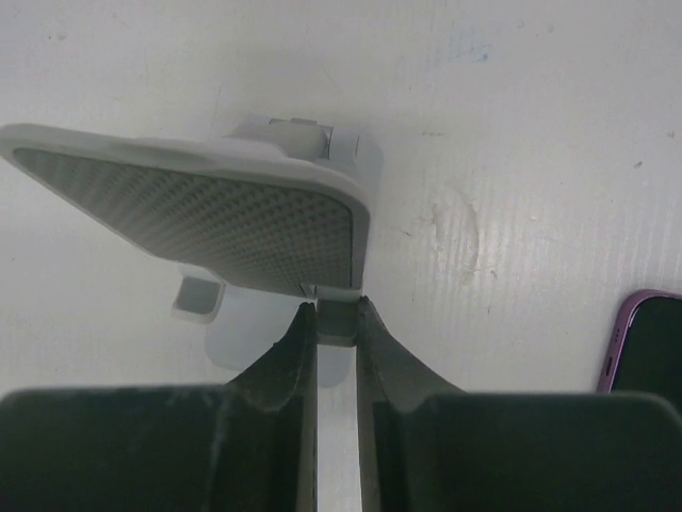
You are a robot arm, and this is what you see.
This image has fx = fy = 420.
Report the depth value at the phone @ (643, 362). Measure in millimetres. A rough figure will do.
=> 172 millimetres
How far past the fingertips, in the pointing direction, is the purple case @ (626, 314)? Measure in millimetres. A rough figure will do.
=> 12 millimetres
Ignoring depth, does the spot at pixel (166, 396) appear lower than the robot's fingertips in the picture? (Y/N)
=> Y
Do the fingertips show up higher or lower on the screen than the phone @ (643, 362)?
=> higher
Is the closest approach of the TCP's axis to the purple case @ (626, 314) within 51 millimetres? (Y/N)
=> N
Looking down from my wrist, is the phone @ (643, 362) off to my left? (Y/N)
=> N
